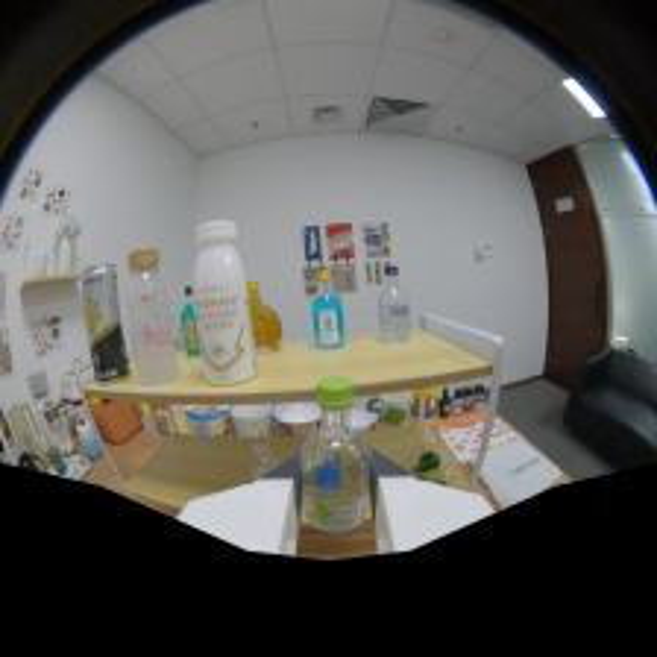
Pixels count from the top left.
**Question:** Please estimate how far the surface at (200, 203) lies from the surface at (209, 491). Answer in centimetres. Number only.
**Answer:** 230.2

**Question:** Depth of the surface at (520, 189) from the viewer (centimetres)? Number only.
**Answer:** 184.8

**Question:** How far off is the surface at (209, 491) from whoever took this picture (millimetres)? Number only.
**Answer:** 269

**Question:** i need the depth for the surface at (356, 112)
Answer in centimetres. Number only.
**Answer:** 147.6

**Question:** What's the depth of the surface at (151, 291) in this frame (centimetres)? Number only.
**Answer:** 21.0

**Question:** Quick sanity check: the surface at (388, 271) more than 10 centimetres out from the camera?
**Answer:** Yep

